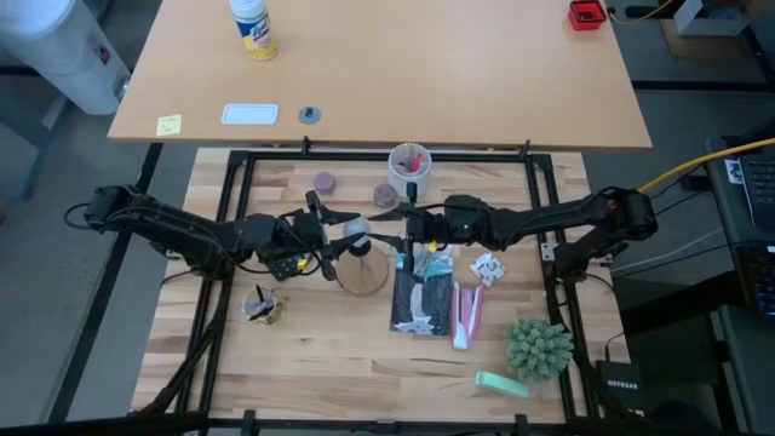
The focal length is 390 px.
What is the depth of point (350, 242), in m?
0.766
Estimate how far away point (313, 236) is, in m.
0.699
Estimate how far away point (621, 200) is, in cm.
70.3
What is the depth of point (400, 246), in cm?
76.2
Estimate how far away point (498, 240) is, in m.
0.740
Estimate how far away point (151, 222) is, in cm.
69.9
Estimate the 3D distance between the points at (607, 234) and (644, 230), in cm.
9.1
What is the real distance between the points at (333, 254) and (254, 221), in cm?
15.7
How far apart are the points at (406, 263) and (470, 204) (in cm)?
16.6
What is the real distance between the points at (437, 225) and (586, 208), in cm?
26.4
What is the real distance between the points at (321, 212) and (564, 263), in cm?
57.0
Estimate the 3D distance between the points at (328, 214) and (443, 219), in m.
0.227
